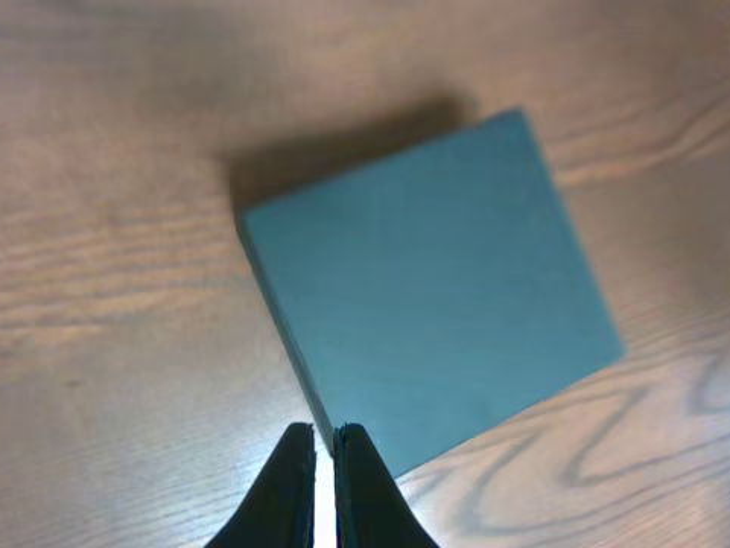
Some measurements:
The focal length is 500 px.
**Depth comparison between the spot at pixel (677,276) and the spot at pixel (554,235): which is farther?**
the spot at pixel (677,276)

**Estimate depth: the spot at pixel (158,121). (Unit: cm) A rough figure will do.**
The camera is 35 cm from the spot at pixel (158,121).

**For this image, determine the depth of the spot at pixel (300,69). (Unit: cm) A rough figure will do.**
It's roughly 38 cm from the lens.

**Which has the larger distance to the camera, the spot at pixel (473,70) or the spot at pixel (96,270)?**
The spot at pixel (473,70) is further away.

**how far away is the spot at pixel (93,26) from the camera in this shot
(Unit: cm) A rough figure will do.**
That's 34 cm.

